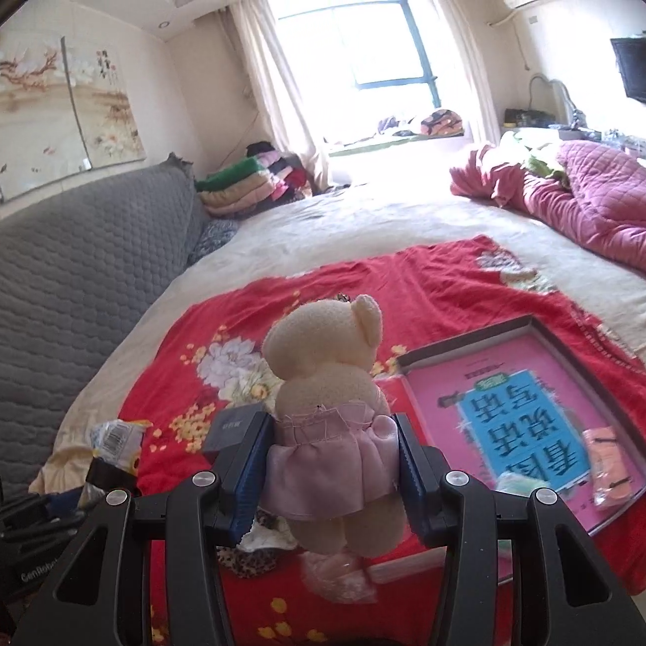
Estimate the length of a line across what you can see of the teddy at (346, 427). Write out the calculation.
Real size ≈ 4.2 cm
Endpoints: (275, 435), (394, 423)
Apparent size = sqrt((394 - 275)^2 + (435 - 423)^2) = 120 px
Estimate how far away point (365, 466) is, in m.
0.090
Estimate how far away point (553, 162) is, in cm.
76.9
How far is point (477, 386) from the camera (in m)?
0.360
